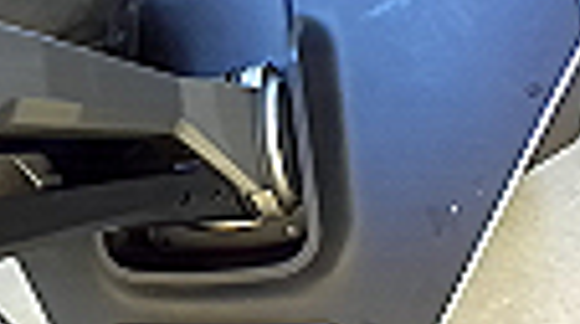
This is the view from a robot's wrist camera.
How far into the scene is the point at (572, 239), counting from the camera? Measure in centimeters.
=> About 58.9cm.
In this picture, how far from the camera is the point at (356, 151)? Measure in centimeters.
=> Somewhere near 38.3cm.
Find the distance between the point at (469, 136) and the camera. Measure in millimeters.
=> Roughly 369mm from the viewpoint.
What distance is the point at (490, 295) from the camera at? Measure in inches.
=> It's roughly 24.3in from the lens.
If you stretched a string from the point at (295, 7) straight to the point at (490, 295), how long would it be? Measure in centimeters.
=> Roughly 45.0cm.
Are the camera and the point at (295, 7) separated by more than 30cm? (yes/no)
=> yes
